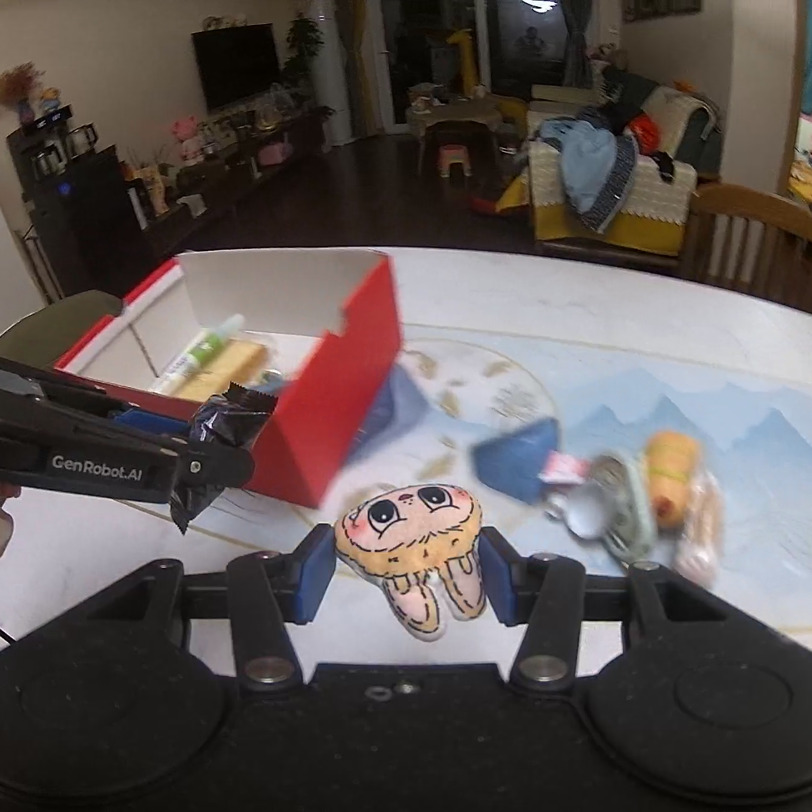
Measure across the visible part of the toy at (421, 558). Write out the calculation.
Physical size ≈ 3.5 cm
Edges: (377, 583), (480, 526)
Size in pixels = √((480 - 377)² + (583 - 526)²) = 118 px
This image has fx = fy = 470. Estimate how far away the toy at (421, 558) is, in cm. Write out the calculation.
Depth = focal length × physical size / size in pixels = 470 × 3.5 / 118 = 13.9 cm
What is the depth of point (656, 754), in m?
0.037
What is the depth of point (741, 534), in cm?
29.0
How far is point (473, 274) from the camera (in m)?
0.571
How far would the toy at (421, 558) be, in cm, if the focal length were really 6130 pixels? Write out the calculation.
Depth = focal length × physical size / size in pixels = 6130 × 3.5 / 118 = 181.8 cm
